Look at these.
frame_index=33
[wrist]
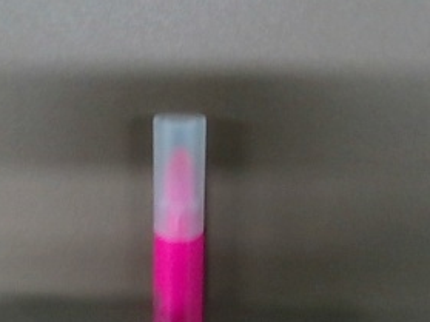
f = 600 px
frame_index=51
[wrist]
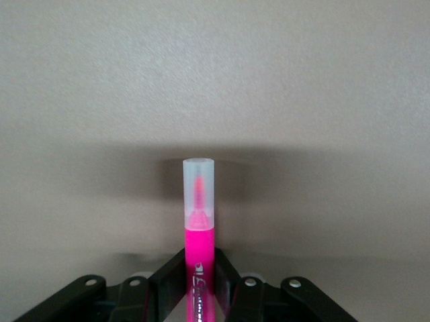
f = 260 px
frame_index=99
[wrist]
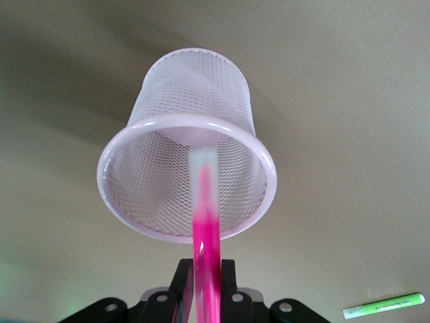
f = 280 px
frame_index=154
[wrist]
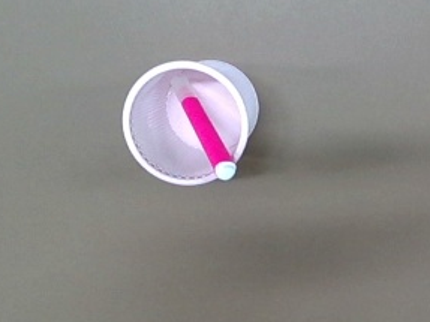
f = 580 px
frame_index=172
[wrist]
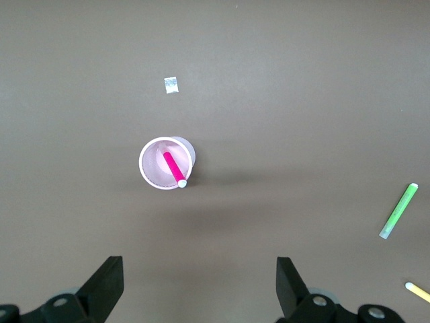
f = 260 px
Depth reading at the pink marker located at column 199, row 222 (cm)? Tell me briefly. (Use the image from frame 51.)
Close to 12.8 cm.

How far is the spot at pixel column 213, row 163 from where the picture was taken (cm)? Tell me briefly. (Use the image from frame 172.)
54.0 cm or so.

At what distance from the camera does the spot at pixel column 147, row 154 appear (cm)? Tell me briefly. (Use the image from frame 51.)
Roughly 13.9 cm.

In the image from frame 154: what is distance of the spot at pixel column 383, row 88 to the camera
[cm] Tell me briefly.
About 48.8 cm from the camera.

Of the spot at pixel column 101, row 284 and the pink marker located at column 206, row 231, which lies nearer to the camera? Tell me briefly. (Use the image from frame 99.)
The closer one is the pink marker located at column 206, row 231.

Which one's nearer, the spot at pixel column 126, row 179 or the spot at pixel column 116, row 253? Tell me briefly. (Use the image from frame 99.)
the spot at pixel column 126, row 179

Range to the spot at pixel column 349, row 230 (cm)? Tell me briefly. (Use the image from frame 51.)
15.0 cm, roughly.

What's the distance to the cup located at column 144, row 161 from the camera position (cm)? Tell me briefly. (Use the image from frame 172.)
Depth: 45.8 cm.

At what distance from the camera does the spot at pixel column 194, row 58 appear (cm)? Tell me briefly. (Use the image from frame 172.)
Roughly 50.7 cm.

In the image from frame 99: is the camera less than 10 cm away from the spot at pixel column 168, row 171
no

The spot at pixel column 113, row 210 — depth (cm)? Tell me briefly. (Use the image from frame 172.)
About 55.9 cm.

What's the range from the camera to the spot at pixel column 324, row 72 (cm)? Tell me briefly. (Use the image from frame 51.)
I'd estimate 13.4 cm.

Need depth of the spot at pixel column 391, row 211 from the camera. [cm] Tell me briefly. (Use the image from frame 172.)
Approximately 55.2 cm.

